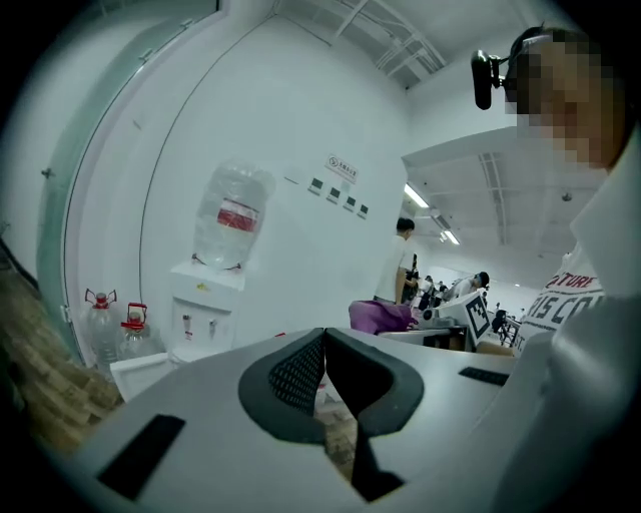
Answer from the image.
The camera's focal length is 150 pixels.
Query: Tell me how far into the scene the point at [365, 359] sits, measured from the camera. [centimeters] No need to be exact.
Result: 7 centimeters
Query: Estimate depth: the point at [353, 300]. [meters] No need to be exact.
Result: 1.11 meters
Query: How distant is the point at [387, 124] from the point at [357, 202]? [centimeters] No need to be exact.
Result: 88 centimeters
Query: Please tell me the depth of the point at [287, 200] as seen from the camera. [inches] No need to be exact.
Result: 32 inches
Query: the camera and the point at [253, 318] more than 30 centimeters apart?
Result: yes
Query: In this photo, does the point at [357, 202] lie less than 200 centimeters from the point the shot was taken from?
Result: yes
